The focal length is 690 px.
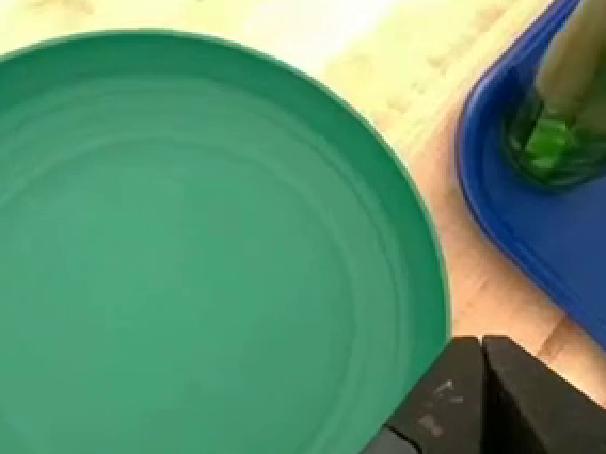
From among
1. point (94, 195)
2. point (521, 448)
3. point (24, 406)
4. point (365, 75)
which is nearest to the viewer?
point (521, 448)

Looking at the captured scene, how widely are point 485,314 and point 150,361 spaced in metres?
0.166

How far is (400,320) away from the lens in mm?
332

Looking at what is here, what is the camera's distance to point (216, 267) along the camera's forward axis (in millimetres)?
337

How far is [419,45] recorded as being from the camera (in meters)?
0.380

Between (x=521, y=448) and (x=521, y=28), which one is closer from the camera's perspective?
(x=521, y=448)

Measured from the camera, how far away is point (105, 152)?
1.107 feet

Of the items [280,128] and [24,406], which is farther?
[280,128]

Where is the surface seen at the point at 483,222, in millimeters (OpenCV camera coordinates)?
(92, -2, 343)

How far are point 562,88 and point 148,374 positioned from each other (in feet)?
0.733

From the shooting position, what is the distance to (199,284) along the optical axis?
1.097 feet

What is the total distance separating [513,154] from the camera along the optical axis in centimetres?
36.2

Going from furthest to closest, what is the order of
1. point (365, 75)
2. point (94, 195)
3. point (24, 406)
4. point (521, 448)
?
1. point (365, 75)
2. point (94, 195)
3. point (24, 406)
4. point (521, 448)

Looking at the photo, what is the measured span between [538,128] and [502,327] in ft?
0.346

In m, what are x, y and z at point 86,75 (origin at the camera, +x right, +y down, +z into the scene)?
(-0.094, -0.067, 0.328)

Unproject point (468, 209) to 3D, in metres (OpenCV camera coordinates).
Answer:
(0.089, -0.009, 0.363)

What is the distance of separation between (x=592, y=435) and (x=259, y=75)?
288 millimetres

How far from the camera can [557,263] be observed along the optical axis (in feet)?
1.194

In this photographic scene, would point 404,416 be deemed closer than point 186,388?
Yes

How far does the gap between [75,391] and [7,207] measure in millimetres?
85

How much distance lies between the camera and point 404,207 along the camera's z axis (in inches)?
13.09

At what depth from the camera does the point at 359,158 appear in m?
0.338

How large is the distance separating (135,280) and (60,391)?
5.7 centimetres
